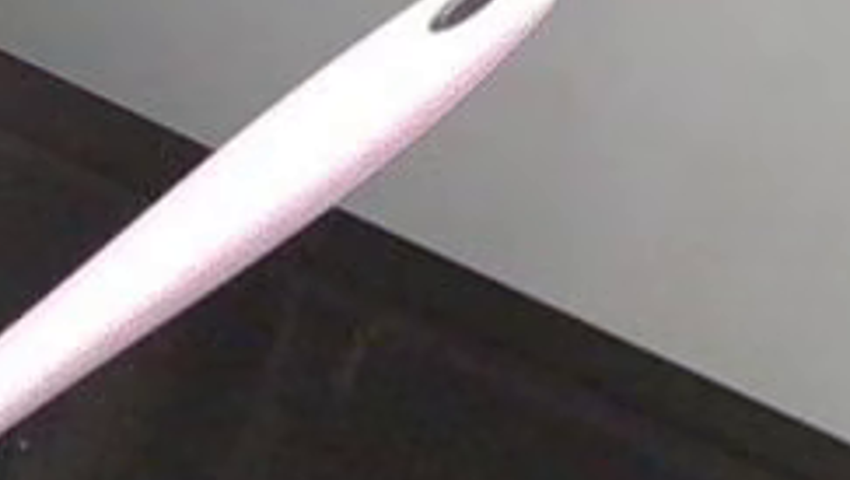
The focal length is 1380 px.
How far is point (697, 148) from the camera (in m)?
0.712
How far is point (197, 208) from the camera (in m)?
0.162
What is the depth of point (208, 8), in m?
0.774
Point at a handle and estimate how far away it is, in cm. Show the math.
Location: (379, 99)
Endpoints: (103, 250), (158, 322)
Size in pixels = √((158 − 103)² + (322 − 250)²) = 91 px
Real size ≈ 1.1 cm
Distance from the camera = focal length × real size / size in pixels = 1380 × 1.1 / 91 = 16.7 cm
